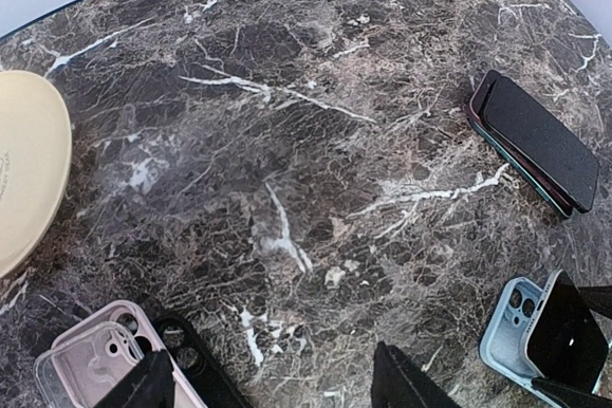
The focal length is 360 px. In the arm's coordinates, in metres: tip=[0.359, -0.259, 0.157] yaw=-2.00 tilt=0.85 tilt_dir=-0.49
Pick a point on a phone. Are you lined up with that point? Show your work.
Phone: at (554, 332)
Going straight down, the gripper lands at: (258, 347)
Gap right in the picture ≈ 0.202 m
Gap up in the picture ≈ -0.016 m (as if seen from straight overhead; perspective puts the point's pixel above the landing spot)
Picture right, in the arm's axes = (cos(yaw), sin(yaw)) = (cos(-2.00), sin(-2.00)) = (-0.416, -0.909)
Picture up, in the arm's axes = (-sin(yaw), cos(yaw)) = (0.909, -0.416)
Move = gap right * picture right + gap up * picture up = 0.202 * (-0.416, -0.909) + (-0.016) * (0.909, -0.416) = (-0.099, -0.177) m
New position = tip + move = (0.359, -0.259) + (-0.099, -0.177) = (0.260, -0.436) m
Length of the move = sqrt((-0.099)^2 + (-0.177)^2) = 0.203 m
Lined up (within 0.02 m)? 0.203 >= 0.02, so no
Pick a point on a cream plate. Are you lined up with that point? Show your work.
Cream plate: at (4, 129)
Going straight down, the gripper lands at: (258, 347)
Gap right in the picture ≈ -0.231 m
Gap up in the picture ≈ 0.164 m
Picture right, in the arm's axes = (cos(yaw), sin(yaw)) = (cos(-2.00), sin(-2.00)) = (-0.416, -0.909)
Picture up, in the arm's axes = (-sin(yaw), cos(yaw)) = (0.909, -0.416)
Move = gap right * picture right + gap up * picture up = -0.231 * (-0.416, -0.909) + 0.164 * (0.909, -0.416) = (0.245, 0.142) m
New position = tip + move = (0.359, -0.259) + (0.245, 0.142) = (0.604, -0.117) m
Length of the move = sqrt(0.245^2 + 0.142^2) = 0.283 m
Lined up (within 0.02 m)? 0.283 >= 0.02, so no
